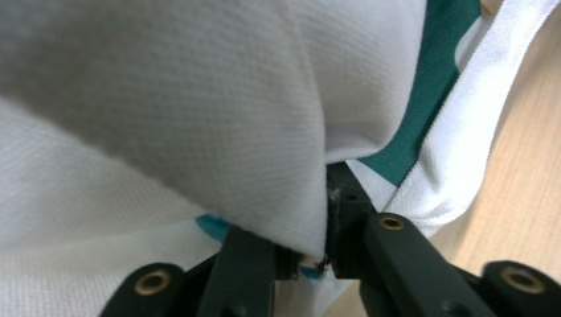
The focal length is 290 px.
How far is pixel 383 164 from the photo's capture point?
0.430ft

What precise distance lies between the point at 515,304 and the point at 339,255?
37 millimetres

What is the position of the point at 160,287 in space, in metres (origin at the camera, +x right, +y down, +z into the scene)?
(-0.023, 0.025, 0.055)

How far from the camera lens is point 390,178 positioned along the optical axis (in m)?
0.131

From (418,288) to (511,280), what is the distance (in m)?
0.019

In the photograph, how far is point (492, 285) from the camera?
5.3cm

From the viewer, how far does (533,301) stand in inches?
2.05

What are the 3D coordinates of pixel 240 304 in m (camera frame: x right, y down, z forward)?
(-0.007, 0.026, 0.051)

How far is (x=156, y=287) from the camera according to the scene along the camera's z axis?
55 mm

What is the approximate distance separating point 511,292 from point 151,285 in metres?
0.067

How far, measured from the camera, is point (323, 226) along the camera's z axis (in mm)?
78

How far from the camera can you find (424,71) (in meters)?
0.145

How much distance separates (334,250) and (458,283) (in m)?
0.031

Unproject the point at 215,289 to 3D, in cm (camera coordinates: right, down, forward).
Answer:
(-1.2, 2.4, 5.3)

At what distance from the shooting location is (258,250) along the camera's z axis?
0.212ft

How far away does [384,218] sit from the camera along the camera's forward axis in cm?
7.1
